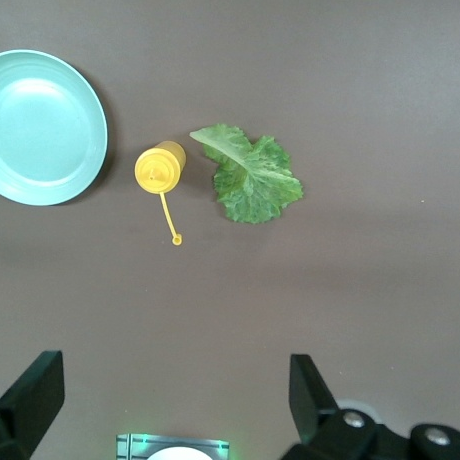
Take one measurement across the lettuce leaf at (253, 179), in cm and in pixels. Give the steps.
True span ~ 14.0 cm
Edges: (231, 126), (270, 218)
Span in pixels = sqrt((270 - 231)**2 + (218 - 126)**2) = 100 px
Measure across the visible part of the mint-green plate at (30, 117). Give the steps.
True span ~ 19.9 cm
Edges: (31, 51), (31, 204)
Span in pixels = 204 - 51 = 153 px
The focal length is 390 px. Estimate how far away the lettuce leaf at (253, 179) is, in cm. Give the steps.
Distance = focal length * true span / span in pixels = 390 * 14.0 / 100 = 54.6 cm
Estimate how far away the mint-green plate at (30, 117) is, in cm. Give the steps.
Distance = focal length * true span / span in pixels = 390 * 19.9 / 153 = 50.7 cm
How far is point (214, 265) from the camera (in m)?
0.582
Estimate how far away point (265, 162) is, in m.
0.527
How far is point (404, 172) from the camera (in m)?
0.541
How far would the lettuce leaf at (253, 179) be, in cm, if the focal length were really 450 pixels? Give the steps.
Distance = focal length * true span / span in pixels = 450 * 14.0 / 100 = 63.0 cm
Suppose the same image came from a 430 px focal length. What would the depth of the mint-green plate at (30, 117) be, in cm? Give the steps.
Distance = focal length * true span / span in pixels = 430 * 19.9 / 153 = 55.9 cm
